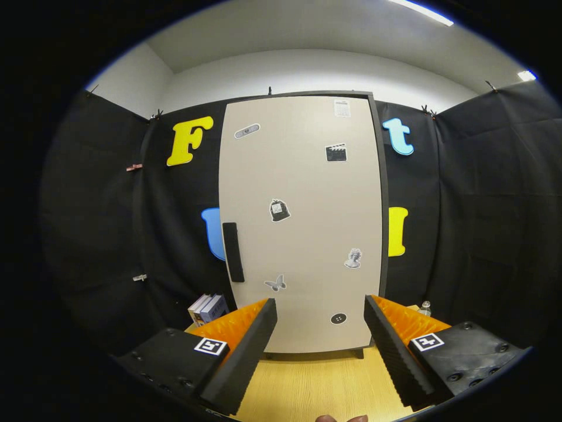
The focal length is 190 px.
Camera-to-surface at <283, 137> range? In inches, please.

15.1

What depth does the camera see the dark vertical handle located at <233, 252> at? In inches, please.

15.3

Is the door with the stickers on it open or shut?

The door with the stickers is shut.

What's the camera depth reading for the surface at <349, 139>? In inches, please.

14.6

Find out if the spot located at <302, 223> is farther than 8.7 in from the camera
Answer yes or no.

yes

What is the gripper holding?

The gripper isn't holding anything.

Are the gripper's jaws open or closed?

The gripper's jaws are open, with a wide gap between them.

